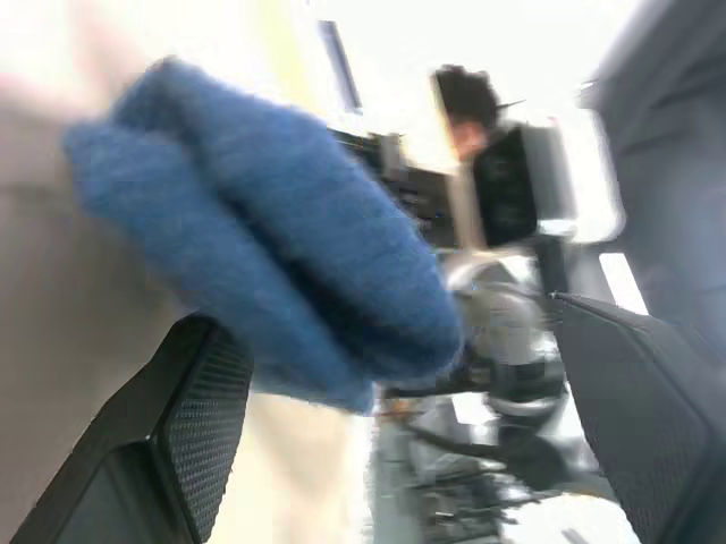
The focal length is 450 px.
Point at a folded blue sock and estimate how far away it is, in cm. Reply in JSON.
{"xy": [283, 249], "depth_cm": 7.4}
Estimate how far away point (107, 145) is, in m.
0.07
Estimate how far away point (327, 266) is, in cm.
7.4
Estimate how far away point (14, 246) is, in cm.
7.0
